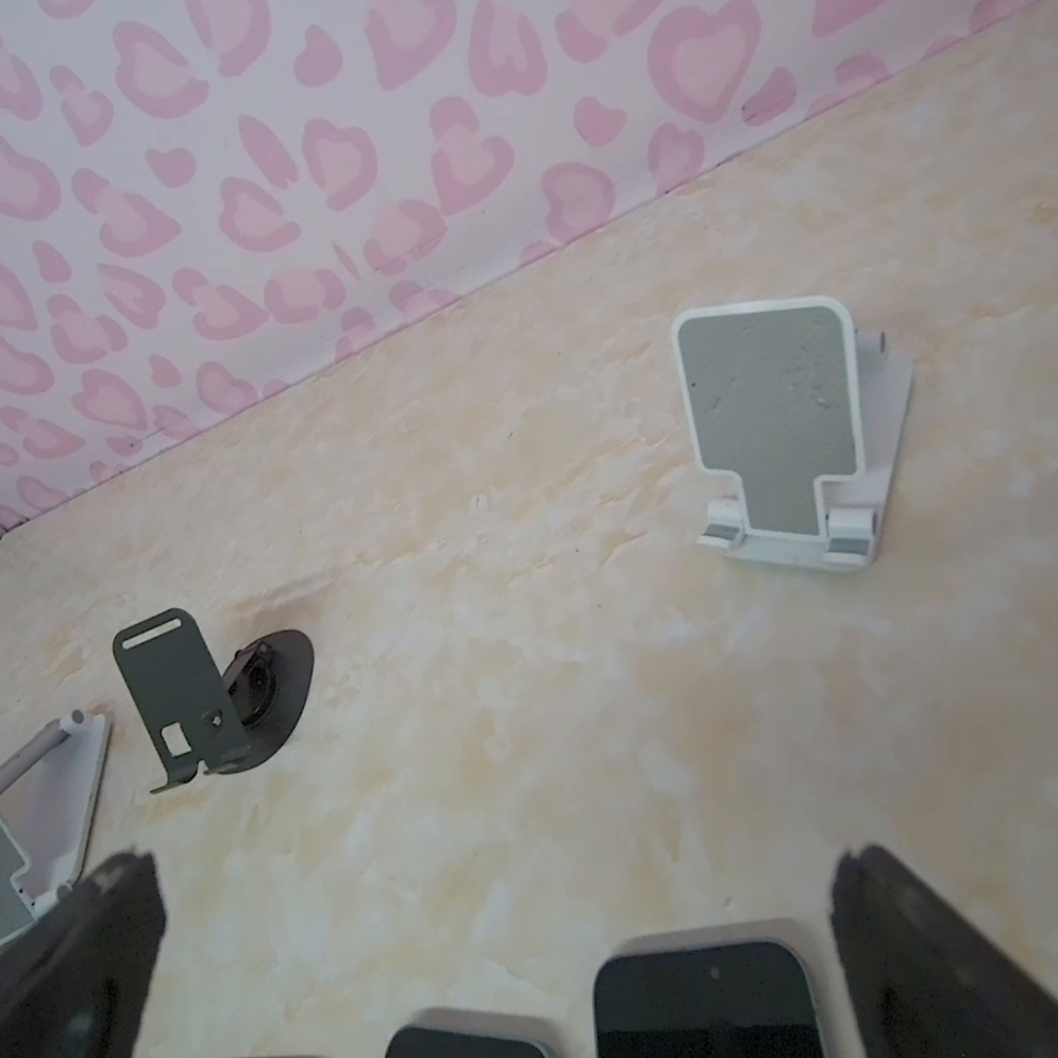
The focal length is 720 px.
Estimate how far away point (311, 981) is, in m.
0.305
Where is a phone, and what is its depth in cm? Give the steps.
Position in the image: (705, 1019)
Endpoints: (596, 1043), (819, 1028)
Apparent size = √((819 - 596)² + (1043 - 1028)²) = 224 px
True size ≈ 6.8 cm
Distance = focal length × true size / apparent size = 720 × 6.8 / 224 = 21.9 cm
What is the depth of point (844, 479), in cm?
26.7
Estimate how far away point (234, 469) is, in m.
0.616
